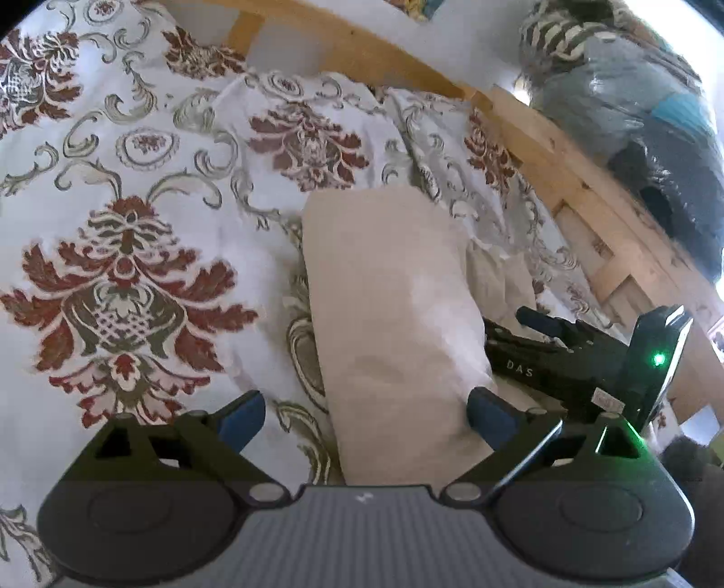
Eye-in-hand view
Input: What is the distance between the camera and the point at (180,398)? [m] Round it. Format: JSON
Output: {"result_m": 0.14}
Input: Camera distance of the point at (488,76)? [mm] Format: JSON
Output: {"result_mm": 657}
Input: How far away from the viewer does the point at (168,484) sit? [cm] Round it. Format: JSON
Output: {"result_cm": 5}
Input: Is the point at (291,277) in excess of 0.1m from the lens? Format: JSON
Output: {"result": true}
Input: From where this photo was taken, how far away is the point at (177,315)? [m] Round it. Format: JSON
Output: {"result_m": 0.17}
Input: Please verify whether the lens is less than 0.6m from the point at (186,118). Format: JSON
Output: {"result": true}
